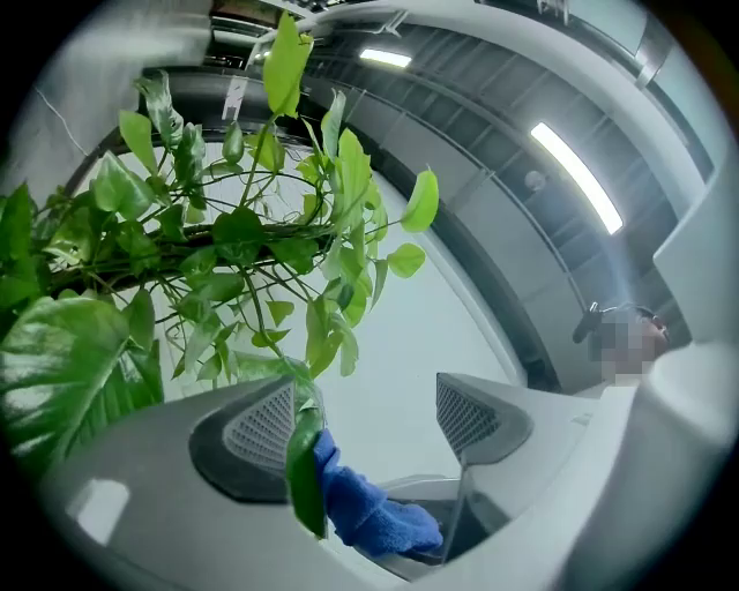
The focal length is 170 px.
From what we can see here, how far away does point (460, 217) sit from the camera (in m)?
1.662

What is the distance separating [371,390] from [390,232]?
1.206 metres

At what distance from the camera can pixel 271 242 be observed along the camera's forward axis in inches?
11.25

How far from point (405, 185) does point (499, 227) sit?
141.0 centimetres

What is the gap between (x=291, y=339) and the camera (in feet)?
1.901

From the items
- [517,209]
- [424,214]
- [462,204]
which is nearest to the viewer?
[424,214]

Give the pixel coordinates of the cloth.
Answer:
(371, 513)

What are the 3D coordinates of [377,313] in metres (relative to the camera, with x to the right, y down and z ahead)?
(0.037, 0.115, 0.892)

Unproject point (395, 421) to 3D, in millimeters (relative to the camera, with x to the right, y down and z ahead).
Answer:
(108, 552, 631)

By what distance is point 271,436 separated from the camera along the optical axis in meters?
0.062

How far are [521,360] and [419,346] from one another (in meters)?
2.053

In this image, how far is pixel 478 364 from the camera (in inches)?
46.18

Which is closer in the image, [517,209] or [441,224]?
[517,209]

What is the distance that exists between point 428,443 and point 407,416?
19.7 centimetres

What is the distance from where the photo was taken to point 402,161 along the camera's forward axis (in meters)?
1.858

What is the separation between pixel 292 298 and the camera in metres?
0.664

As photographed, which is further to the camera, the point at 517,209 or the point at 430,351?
the point at 517,209

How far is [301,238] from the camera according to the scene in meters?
0.317

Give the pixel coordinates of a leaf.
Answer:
(304, 473)
